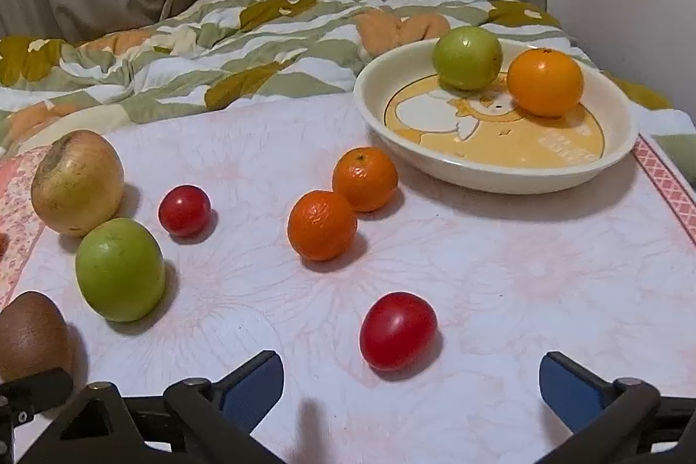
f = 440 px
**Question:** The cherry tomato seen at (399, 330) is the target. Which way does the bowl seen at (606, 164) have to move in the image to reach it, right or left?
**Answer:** left

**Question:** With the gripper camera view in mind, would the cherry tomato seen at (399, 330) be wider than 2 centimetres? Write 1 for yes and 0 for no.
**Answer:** 1

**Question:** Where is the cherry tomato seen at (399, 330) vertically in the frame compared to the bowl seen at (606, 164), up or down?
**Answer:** down

